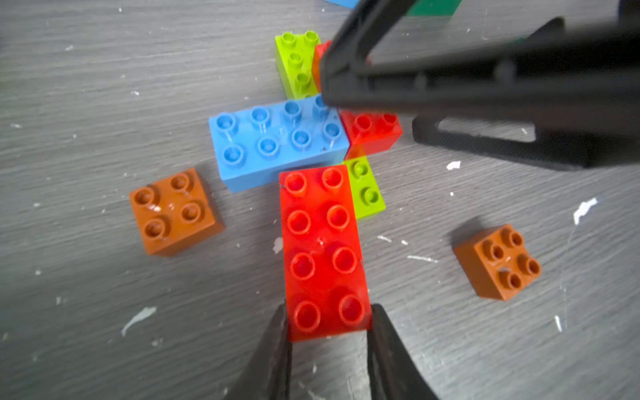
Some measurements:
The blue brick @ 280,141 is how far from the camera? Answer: 10.6 centimetres
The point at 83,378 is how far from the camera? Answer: 9.9 centimetres
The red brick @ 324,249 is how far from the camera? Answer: 8.7 centimetres
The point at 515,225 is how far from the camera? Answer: 16.3 centimetres
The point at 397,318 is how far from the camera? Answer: 13.0 centimetres
